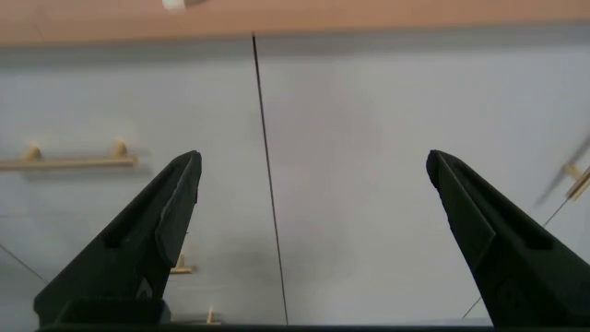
What's the distance from my viewpoint to the surface at (345, 42) (cm)? No need to be exact. Write numbers in words.
Twenty-five centimetres.
From where this photo was taken, how far away is the surface at (29, 247) (cm)? No need to be exact. Write numbers in words.
Forty-six centimetres.
Say the depth of the surface at (379, 109). (in cm) No need to be exact. Write numbers in words.
Thirty centimetres.
Along the viewing direction, how far away is the surface at (207, 118) (cm)? No need to be exact. Write numbers in words.
Thirty centimetres.
Please determine how far apart the surface at (159, 140) and the surface at (207, 118) are. (in cm) No need to be exact. Write numbers in words.
Six centimetres.
Does the surface at (159, 140) appear deeper in the image than the surface at (437, 45)? Return a boolean.
True
What's the depth of the surface at (120, 104) in this frame (cm)? No need to be exact. Write numbers in words.
Twenty-eight centimetres.
